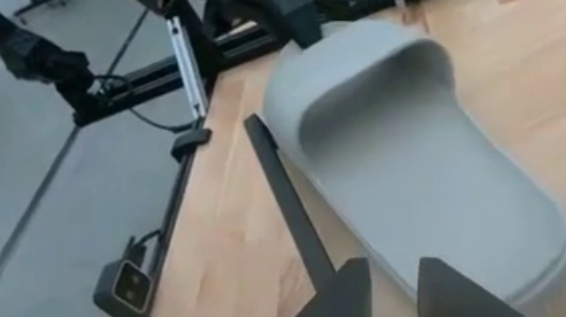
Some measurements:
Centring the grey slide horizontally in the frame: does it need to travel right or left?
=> Left.
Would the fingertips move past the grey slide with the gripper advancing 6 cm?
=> Nope.
